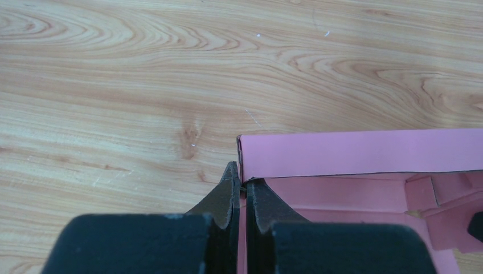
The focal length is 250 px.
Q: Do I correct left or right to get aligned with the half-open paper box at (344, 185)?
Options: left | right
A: right
